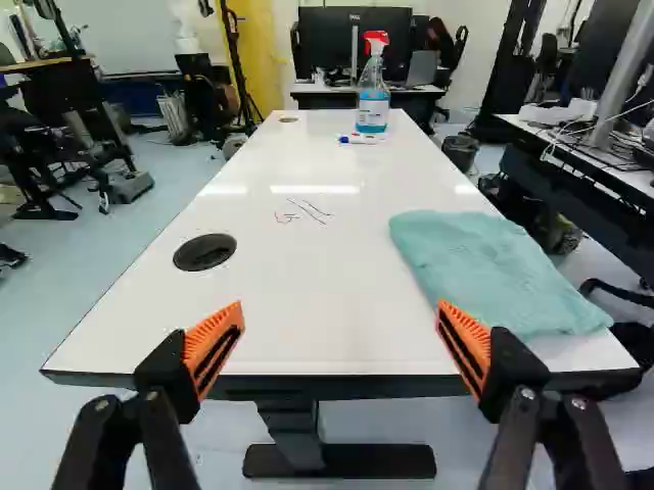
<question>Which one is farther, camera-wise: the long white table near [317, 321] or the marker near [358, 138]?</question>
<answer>The marker, I'd say.</answer>
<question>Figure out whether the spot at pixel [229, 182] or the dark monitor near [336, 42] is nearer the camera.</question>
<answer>The spot at pixel [229, 182].</answer>
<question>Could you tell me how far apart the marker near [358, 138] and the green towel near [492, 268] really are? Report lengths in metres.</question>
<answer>Approximately 0.662 metres.</answer>
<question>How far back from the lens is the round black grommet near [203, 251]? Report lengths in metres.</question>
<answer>That's 0.366 metres.</answer>
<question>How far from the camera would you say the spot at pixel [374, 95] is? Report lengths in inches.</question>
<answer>Estimated at 31.1 inches.</answer>
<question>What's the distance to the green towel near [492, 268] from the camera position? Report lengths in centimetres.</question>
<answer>I'd estimate 30.3 centimetres.</answer>
